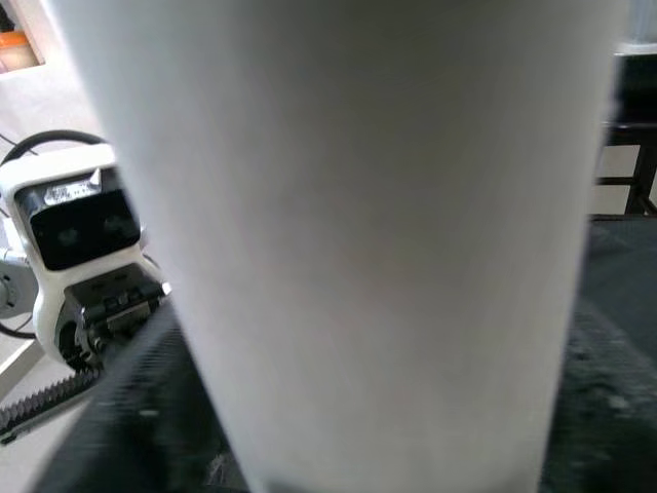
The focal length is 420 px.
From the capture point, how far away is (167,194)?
47 mm

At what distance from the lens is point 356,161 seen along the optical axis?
41 mm

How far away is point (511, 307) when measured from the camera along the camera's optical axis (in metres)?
0.051

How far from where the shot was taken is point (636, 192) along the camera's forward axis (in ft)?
2.793

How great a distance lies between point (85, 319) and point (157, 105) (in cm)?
15.7

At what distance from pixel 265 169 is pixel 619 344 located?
5.7cm

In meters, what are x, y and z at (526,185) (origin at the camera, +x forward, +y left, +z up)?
(0.045, -0.021, 0.006)

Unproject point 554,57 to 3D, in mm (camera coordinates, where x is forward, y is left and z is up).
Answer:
(39, -21, 18)

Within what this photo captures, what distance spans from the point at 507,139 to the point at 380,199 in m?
0.014

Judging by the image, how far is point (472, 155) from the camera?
0.042 meters

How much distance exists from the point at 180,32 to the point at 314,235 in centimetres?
2.3

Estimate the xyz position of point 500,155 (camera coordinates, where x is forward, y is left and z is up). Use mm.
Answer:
(43, -17, 9)

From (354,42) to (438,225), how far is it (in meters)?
0.020

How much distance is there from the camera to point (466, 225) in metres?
0.045

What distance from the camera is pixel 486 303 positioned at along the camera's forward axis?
5.0cm

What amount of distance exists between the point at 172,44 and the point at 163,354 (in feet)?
0.142

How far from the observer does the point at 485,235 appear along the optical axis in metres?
0.046

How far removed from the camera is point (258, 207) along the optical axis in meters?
0.044
